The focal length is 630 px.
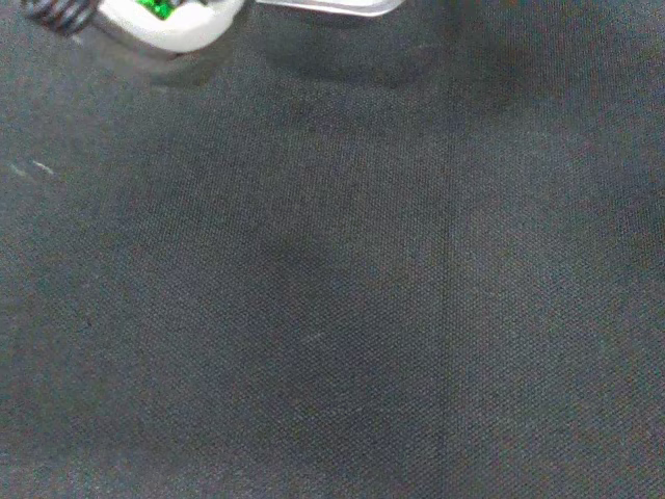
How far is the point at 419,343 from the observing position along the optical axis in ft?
0.460

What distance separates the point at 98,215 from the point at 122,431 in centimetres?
5.2

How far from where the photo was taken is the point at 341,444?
0.429 ft

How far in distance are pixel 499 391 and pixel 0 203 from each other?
12.4 centimetres

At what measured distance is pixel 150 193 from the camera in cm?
15.6

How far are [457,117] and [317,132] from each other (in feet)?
0.121

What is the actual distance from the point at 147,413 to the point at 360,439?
45mm

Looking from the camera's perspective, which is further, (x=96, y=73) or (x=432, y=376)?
(x=96, y=73)

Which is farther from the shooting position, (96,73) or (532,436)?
(96,73)

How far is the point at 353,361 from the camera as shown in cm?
13.8

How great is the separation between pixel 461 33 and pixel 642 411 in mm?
108

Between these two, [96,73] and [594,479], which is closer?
[594,479]

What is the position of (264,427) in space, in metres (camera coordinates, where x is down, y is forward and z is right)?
(0.037, 0.132, -0.015)

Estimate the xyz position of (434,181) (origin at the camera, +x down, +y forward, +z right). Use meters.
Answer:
(-0.017, 0.158, 0.025)

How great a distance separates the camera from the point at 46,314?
0.467 ft

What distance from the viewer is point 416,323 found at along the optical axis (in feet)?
0.467

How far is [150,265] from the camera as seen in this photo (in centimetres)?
14.7

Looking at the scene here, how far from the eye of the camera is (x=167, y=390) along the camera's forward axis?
135mm

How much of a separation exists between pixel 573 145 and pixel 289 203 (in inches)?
2.92

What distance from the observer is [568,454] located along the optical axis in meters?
0.131

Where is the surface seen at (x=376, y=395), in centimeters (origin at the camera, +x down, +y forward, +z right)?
(3.1, 13.5, 0.9)
